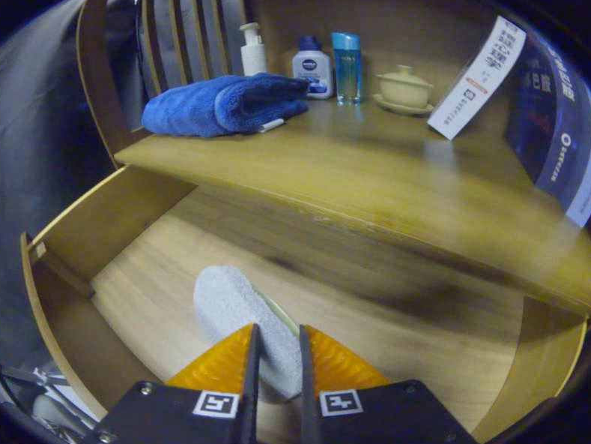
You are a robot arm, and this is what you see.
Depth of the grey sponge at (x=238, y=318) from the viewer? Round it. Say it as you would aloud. Fourteen centimetres
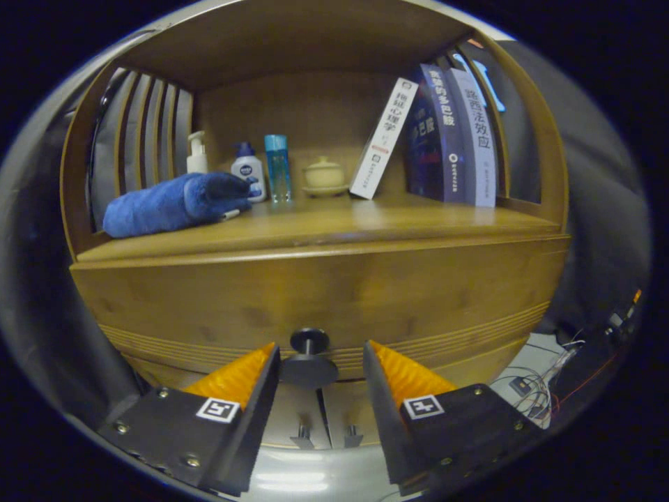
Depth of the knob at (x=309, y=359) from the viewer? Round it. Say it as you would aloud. Eleven centimetres
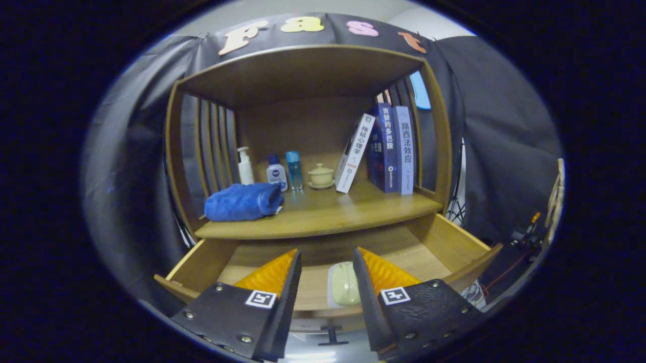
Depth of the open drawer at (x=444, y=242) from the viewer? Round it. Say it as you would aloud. Twenty-five centimetres
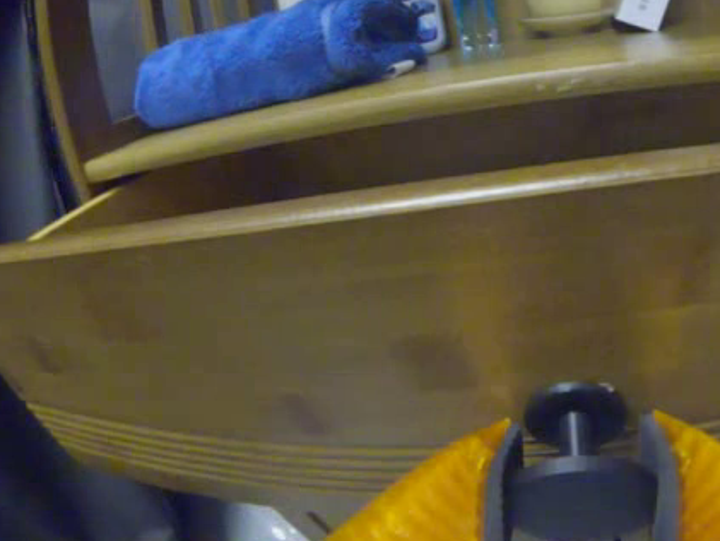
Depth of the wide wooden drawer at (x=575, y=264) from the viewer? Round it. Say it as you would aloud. Twelve centimetres
